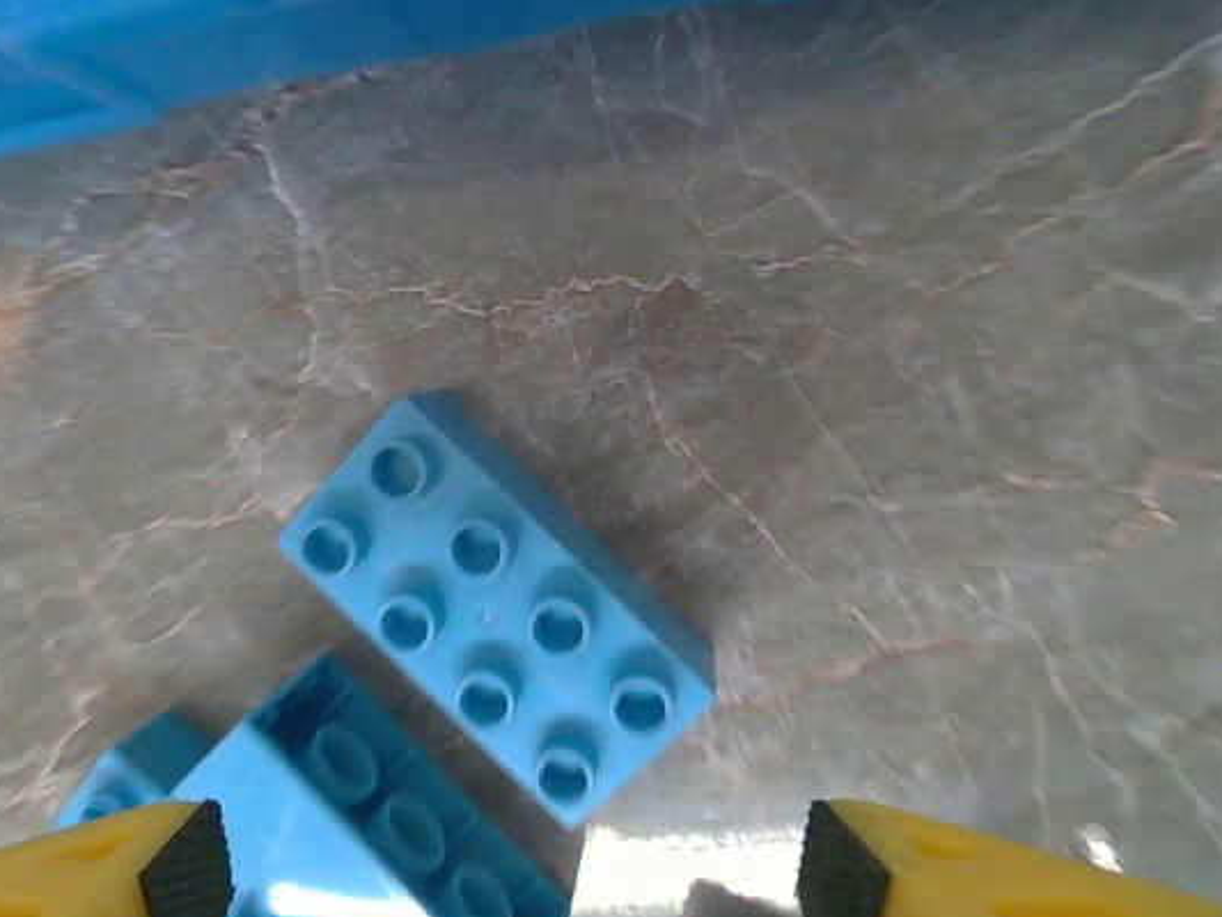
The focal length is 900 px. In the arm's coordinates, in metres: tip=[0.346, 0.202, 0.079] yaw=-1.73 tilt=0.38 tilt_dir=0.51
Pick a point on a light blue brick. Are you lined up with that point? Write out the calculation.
Light blue brick: pixel (496, 615)
Spot straight below the gripper: (578, 700)
Offset right in the image ≈ -0.013 m
Offset up in the image ≈ 0.013 m
Image right, in the arm's axes = (cos(yaw), sin(yaw)) = (cos(-1.73), sin(-1.73)) = (-0.159, -0.987)
Image up, in the arm's axes = (-sin(yaw), cos(yaw)) = (0.987, -0.159)
Move = offset right × image right + offset up × image up = -0.013 × (-0.159, -0.987) + 0.013 × (0.987, -0.159) = (0.015, 0.011) m
Goal = tip + move = (0.346, 0.202) + (0.015, 0.011) = (0.361, 0.213) m
Length of the move = √(0.015² + 0.011²) = 0.019 m
Lined up (within 0.02 m)? 0.019 < 0.02, so yes
